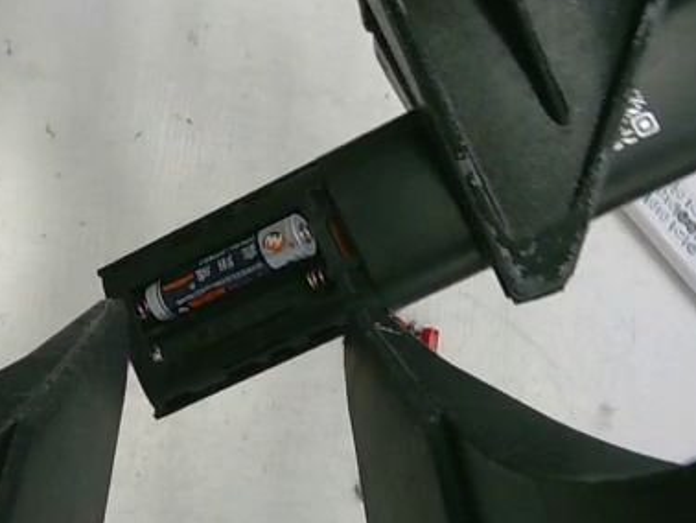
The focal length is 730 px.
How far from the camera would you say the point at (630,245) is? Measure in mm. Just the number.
539
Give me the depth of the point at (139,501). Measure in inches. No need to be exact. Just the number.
14
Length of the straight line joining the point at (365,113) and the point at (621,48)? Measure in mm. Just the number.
323
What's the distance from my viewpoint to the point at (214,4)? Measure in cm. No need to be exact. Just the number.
43
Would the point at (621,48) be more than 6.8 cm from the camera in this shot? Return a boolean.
true
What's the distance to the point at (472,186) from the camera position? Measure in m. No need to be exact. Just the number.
0.15
